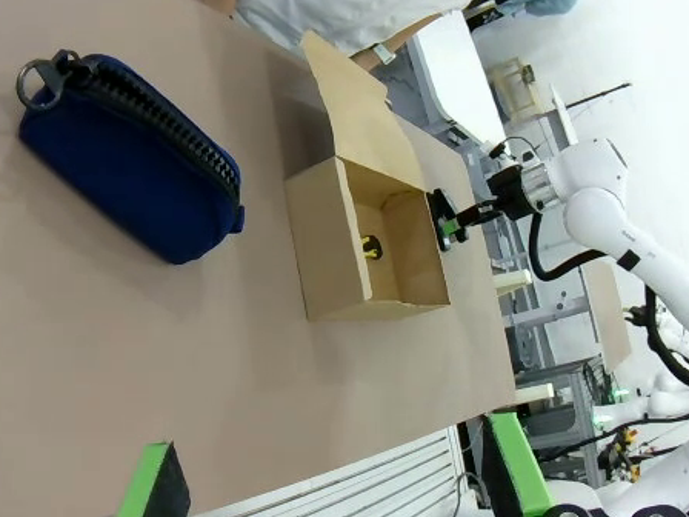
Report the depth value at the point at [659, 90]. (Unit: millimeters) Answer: About 3733 millimeters.
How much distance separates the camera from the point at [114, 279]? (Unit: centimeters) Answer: 45.9 centimeters, roughly.
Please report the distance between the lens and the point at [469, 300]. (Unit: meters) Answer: Approximately 1.114 meters.
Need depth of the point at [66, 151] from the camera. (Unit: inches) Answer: Close to 16.5 inches.
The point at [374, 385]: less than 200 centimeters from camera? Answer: Yes.
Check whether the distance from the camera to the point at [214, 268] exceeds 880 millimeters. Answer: No.
